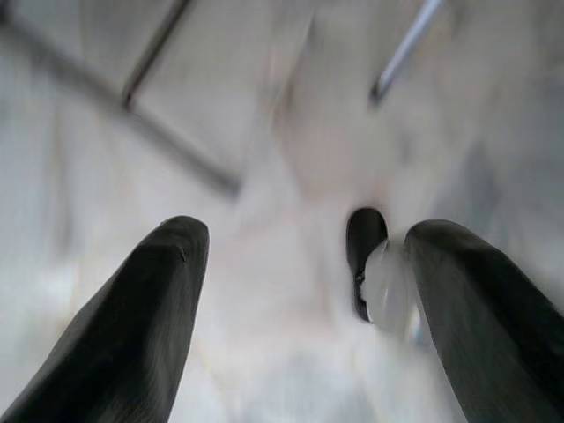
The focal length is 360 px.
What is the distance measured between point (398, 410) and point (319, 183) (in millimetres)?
414

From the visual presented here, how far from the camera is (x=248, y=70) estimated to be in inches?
25.96

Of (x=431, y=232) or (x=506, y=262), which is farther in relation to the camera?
(x=431, y=232)

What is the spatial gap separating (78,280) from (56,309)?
0.069m

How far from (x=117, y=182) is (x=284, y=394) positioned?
0.487 metres

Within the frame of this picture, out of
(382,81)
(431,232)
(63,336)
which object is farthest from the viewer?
(382,81)

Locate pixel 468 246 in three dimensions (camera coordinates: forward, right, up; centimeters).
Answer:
(7.9, 4.1, -0.8)

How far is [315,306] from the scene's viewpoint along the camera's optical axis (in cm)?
62.0

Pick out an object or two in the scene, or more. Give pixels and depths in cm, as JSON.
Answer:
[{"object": "floor", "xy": [264, 132], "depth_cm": 64.7}]

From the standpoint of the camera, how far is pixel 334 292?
24.40 inches

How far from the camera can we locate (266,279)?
0.628m

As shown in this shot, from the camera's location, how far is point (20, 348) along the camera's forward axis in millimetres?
657

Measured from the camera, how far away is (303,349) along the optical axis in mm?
619

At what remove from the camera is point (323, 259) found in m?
0.624

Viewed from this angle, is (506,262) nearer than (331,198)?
Yes

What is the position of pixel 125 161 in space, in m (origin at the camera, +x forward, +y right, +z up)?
(0.659, -0.298, 0.093)

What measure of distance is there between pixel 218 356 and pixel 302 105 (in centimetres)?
47.6

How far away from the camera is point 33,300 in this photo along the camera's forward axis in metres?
0.661
